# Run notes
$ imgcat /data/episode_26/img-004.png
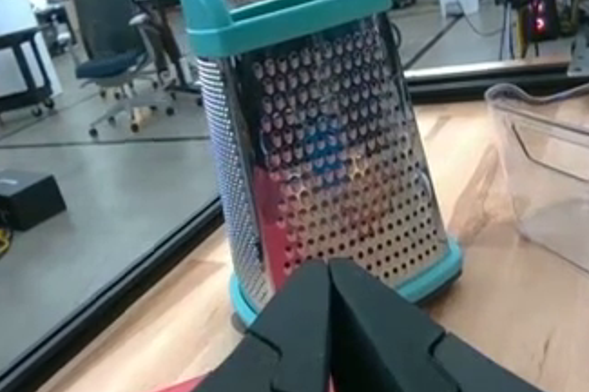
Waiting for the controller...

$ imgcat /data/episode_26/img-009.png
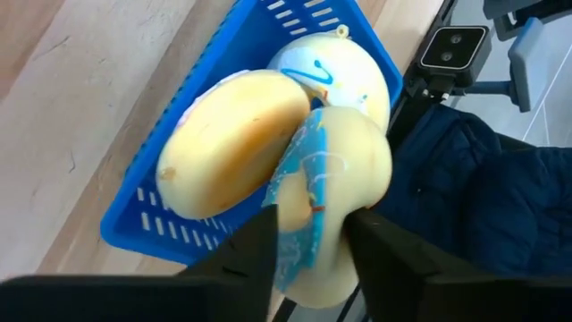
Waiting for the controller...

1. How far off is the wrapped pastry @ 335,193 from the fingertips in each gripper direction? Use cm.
right by 0.5, up by 1.5, back by 1.3
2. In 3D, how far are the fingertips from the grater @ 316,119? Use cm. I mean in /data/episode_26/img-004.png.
22.2
